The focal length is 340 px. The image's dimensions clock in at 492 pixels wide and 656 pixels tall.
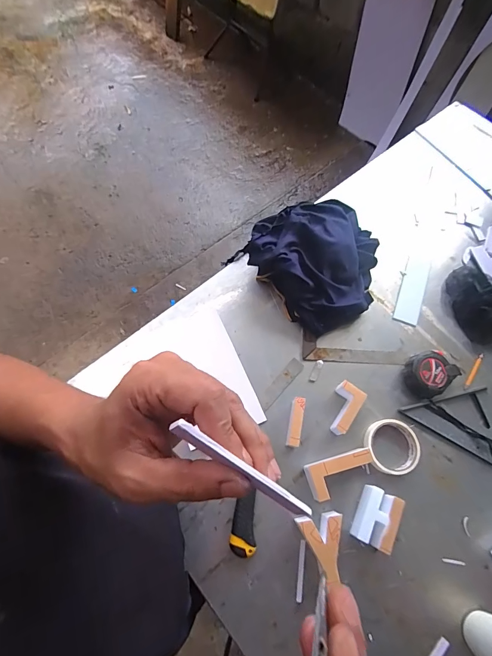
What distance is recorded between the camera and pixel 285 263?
2.109 ft

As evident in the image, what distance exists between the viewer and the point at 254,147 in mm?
1902

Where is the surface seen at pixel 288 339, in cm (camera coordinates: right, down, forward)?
(8.4, 2.3, 68.2)

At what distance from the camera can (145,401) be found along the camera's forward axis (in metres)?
0.18

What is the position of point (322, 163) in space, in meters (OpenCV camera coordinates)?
(0.412, -0.883, 1.834)

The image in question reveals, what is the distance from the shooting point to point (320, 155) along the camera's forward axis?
1.88 metres

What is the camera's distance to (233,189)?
5.875 ft

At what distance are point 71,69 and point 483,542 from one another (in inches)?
117.32

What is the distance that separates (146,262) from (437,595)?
1.53 metres

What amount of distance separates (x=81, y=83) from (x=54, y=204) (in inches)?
39.55

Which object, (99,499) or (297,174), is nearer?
(99,499)

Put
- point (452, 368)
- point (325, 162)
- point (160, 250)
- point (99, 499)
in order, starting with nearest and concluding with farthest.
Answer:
point (99, 499)
point (452, 368)
point (160, 250)
point (325, 162)

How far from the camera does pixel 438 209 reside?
80.4 centimetres

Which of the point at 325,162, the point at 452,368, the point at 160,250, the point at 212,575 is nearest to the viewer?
the point at 212,575

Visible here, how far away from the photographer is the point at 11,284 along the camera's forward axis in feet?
5.32

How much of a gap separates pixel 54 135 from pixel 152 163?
642 mm

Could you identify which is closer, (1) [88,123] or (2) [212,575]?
(2) [212,575]

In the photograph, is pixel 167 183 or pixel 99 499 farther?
pixel 167 183

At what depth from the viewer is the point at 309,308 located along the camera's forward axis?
2.180 feet

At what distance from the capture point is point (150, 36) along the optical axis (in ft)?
7.31

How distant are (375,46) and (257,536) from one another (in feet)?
6.96

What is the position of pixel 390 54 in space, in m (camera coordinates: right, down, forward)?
(0.684, -1.298, 1.619)

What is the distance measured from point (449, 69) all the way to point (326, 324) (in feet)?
4.93
